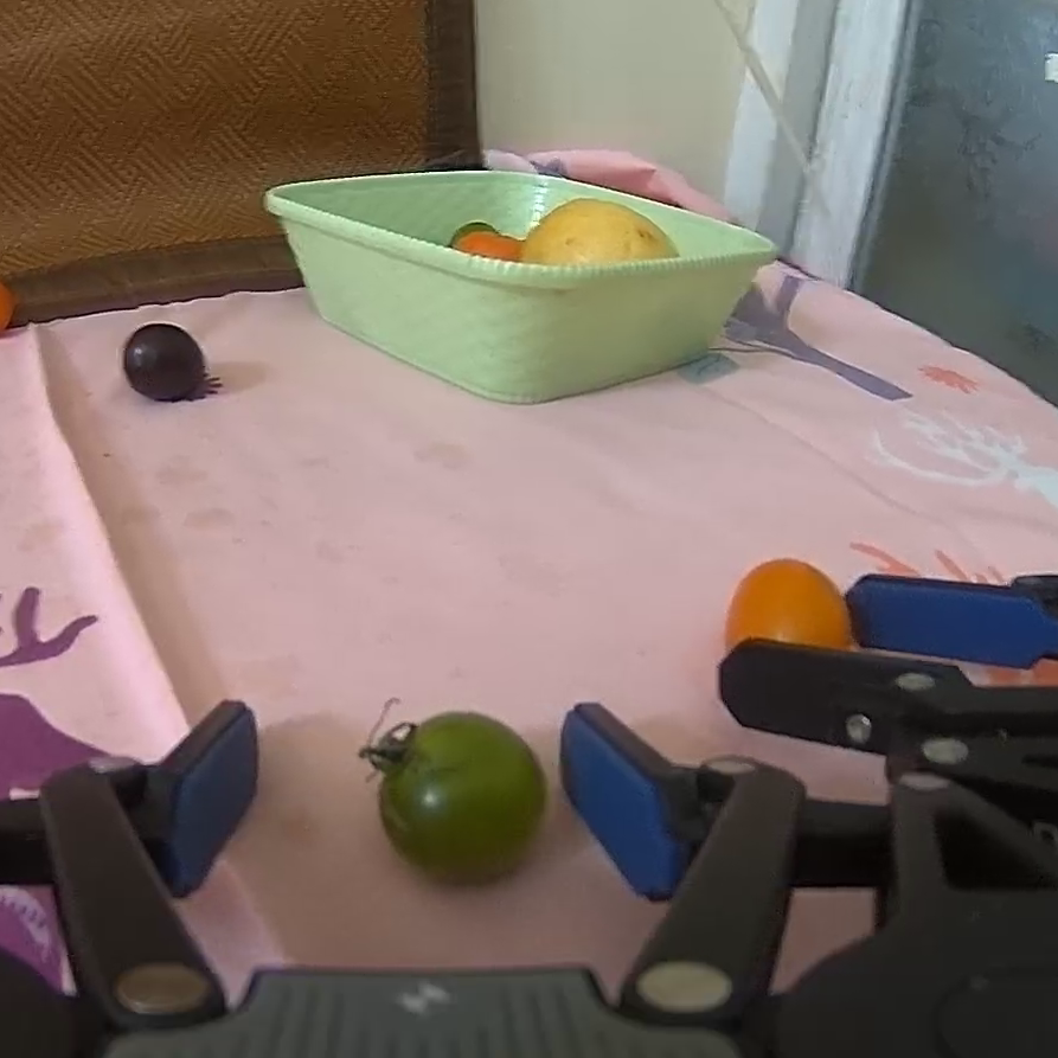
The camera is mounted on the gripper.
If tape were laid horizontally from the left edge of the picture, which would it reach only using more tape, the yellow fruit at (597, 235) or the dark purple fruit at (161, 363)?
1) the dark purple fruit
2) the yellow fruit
2
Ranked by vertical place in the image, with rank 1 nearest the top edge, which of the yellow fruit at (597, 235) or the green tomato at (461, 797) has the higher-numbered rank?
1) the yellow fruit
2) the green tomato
2
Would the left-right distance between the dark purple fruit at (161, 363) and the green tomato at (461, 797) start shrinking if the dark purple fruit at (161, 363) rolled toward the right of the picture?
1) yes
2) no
1
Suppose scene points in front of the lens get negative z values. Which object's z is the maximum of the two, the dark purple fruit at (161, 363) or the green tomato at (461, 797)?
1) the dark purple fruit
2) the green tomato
2
